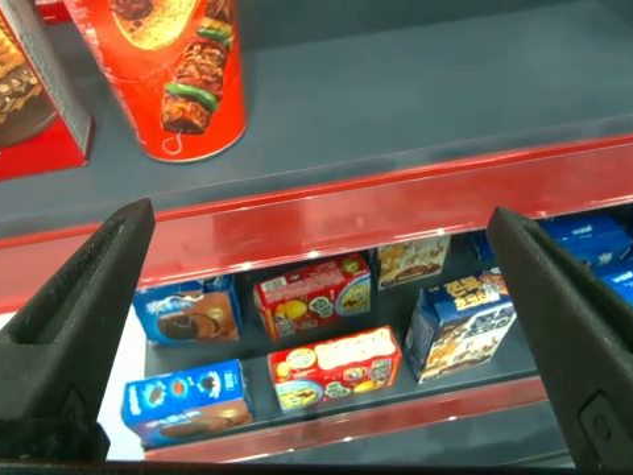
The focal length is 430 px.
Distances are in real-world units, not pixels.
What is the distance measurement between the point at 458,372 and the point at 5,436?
1.789ft

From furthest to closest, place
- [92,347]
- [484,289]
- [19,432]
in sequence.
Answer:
[484,289] > [92,347] > [19,432]

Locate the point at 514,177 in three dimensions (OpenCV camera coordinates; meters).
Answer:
(0.107, -0.033, 0.244)

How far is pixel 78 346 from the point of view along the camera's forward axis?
0.259ft

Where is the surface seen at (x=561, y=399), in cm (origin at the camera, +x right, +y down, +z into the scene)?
(5.3, 3.5, 9.7)

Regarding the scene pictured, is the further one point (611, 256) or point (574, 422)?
point (611, 256)

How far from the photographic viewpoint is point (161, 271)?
0.220 m

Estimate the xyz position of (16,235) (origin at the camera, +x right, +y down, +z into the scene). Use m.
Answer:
(-0.151, -0.001, 0.206)

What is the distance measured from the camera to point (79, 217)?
0.689 feet

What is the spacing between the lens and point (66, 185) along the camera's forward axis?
0.217m

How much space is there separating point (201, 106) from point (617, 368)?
0.628 feet

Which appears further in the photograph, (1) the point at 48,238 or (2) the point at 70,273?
(1) the point at 48,238

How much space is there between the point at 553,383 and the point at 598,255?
19.94 inches

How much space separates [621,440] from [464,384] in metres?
0.492

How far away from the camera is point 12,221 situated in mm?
202

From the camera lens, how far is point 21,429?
6.2 centimetres

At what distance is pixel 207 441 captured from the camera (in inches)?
19.14

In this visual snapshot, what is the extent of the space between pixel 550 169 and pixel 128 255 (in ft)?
0.748

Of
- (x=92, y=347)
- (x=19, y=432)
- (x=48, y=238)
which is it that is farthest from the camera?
(x=48, y=238)

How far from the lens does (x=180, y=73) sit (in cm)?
19.5

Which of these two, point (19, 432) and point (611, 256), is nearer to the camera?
point (19, 432)

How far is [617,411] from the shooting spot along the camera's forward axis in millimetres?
81

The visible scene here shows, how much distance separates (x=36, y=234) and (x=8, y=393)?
0.561 ft
